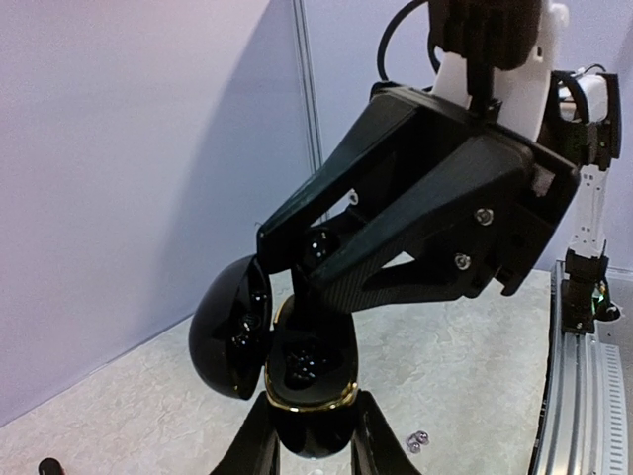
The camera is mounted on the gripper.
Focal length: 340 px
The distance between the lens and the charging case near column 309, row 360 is 8 centimetres.
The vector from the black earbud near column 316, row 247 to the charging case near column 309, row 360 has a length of 3 centimetres.
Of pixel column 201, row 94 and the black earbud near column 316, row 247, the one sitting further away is pixel column 201, row 94.
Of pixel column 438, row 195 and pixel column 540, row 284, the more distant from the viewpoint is pixel column 540, row 284.
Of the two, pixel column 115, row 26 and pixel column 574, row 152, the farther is pixel column 115, row 26.
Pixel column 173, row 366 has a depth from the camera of 55 centimetres.
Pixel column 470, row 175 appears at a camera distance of 9 centimetres.
